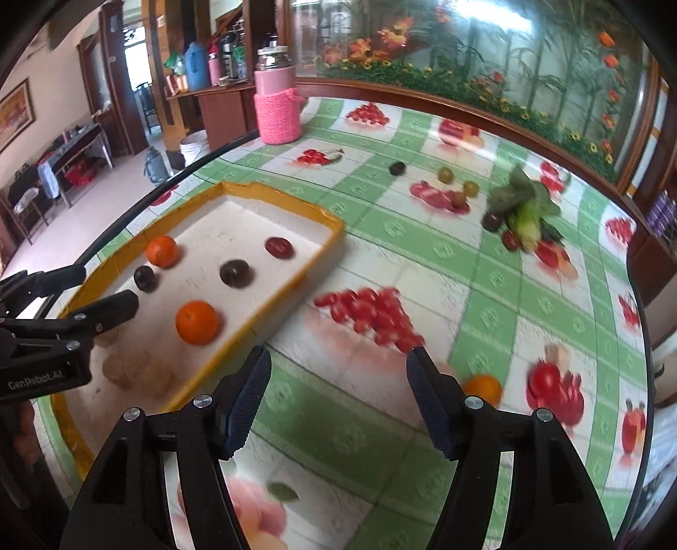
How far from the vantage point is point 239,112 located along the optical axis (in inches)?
44.60

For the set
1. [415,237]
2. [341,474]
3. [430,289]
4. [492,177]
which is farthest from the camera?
[492,177]

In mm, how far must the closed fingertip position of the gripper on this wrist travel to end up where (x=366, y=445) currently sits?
74

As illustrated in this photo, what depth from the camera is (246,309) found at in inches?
8.07

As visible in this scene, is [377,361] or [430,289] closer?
[377,361]

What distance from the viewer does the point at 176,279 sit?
22.3 cm

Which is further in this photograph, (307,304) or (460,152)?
(460,152)

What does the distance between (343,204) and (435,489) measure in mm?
289

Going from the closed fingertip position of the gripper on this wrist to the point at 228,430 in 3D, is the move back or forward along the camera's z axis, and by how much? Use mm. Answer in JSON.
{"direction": "back", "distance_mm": 64}

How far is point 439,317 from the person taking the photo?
0.671 ft

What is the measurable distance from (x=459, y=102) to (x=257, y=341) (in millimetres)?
1187

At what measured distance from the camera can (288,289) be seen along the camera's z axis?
0.17 m

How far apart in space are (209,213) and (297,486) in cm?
29.6

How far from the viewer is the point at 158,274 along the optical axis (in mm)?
227

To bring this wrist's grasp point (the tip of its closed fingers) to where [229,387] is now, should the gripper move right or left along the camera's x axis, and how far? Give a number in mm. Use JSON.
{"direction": "left", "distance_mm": 39}

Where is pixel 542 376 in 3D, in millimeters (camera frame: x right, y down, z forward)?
(163, 75, 147)

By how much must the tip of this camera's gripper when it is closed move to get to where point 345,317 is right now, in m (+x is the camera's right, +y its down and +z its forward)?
(0.006, -0.008, 0.075)

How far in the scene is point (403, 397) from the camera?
6.52 inches

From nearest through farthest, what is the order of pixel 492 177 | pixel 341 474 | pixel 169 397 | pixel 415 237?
pixel 341 474 < pixel 169 397 < pixel 415 237 < pixel 492 177

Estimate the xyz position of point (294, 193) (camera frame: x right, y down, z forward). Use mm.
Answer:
(-51, -109, 305)

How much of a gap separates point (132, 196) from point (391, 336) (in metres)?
2.52

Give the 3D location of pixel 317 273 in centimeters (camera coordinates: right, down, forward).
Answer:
(-1.5, -0.7, 20.5)

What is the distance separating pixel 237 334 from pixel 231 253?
12.6 cm

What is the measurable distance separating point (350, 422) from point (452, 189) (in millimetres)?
325

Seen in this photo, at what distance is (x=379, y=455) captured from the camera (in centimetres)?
14.1

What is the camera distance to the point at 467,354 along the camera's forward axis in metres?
0.18

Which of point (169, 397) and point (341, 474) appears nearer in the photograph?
point (341, 474)
